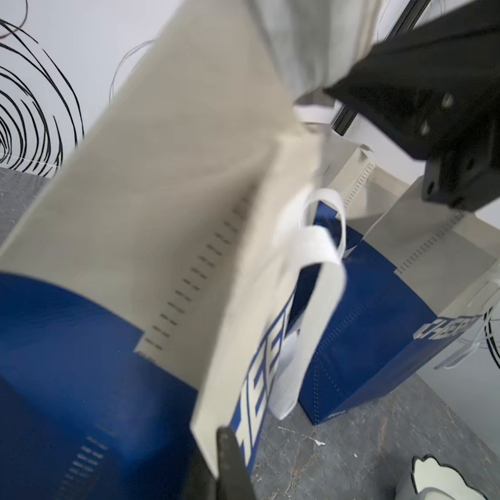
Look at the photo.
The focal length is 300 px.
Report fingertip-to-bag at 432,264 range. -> about 30.6 centimetres
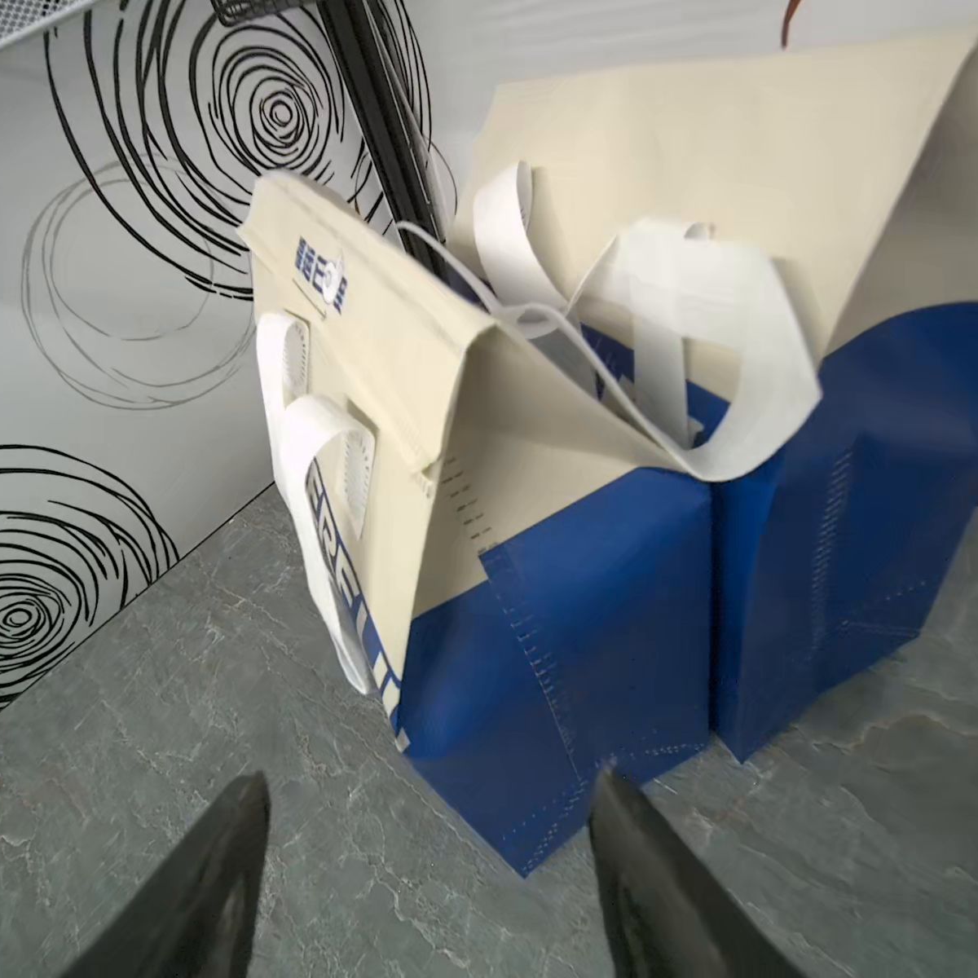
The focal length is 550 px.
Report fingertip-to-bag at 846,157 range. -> about 15.3 centimetres
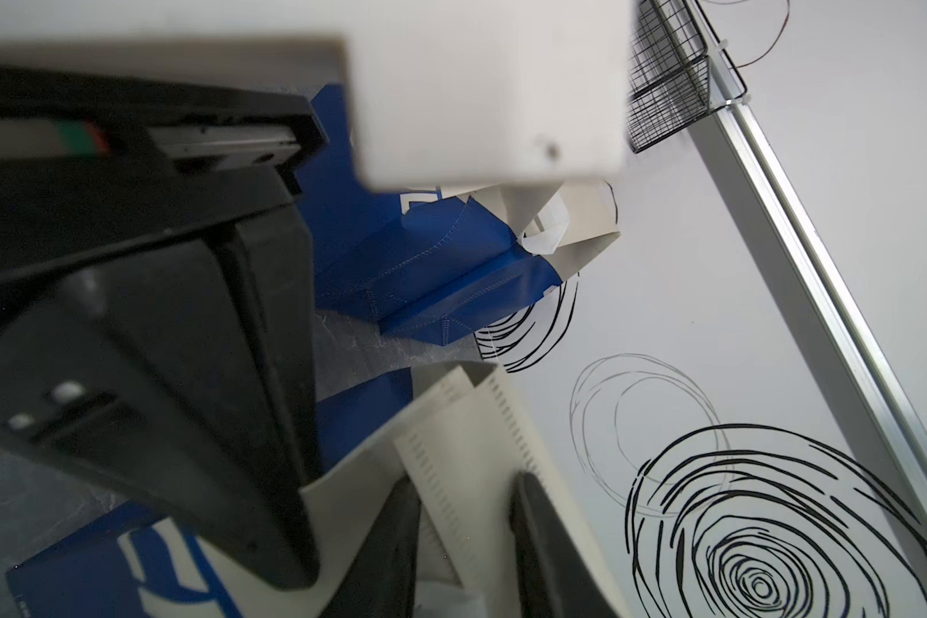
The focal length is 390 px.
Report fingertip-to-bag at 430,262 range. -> about 24.2 centimetres
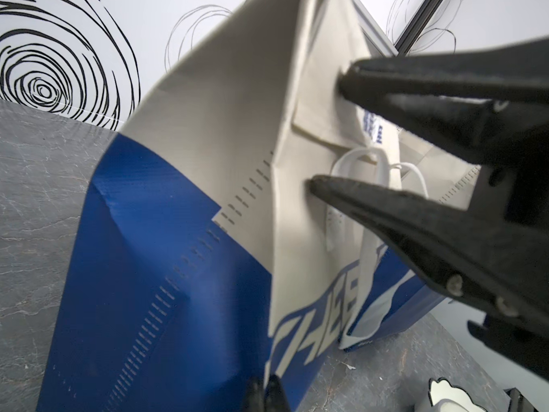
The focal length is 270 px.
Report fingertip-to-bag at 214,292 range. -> about 3.5 centimetres
